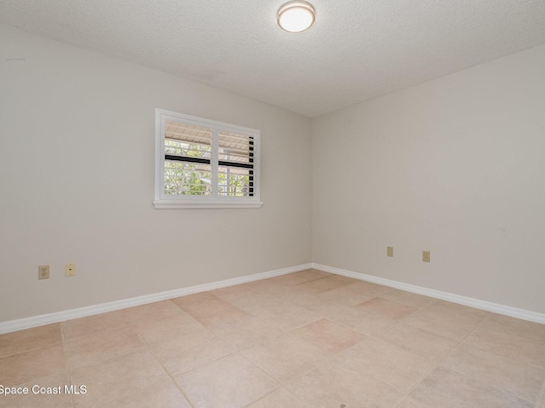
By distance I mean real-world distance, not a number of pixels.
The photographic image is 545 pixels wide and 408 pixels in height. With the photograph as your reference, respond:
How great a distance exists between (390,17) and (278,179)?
224 centimetres

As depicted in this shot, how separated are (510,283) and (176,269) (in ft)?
10.4

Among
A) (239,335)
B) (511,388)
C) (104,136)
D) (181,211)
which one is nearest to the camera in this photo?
(511,388)

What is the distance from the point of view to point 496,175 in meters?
2.60

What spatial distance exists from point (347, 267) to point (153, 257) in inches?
98.4

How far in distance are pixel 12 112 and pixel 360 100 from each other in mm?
3584

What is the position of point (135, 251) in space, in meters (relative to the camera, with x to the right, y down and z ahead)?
(-1.33, 0.46, 2.66)

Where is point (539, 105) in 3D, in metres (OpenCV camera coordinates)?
(2.27, -0.84, 2.39)

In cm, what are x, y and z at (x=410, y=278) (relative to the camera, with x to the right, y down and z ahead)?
(158, 85, 320)

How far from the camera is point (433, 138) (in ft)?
9.90

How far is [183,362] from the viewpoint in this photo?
1.70 metres

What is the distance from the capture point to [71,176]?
91.8 inches

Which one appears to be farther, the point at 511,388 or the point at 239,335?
the point at 239,335

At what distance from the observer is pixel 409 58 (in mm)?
2589

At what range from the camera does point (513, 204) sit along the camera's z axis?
2.51 metres

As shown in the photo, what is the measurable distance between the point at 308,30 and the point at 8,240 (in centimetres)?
285

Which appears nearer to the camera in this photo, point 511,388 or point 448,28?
point 511,388

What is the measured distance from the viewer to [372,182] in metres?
3.57

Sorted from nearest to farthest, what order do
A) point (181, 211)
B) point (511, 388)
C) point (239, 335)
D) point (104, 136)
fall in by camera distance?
point (511, 388), point (239, 335), point (104, 136), point (181, 211)

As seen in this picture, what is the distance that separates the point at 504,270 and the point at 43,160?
411 cm

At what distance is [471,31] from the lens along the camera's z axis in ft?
7.19

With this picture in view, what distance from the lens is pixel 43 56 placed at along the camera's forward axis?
7.31ft
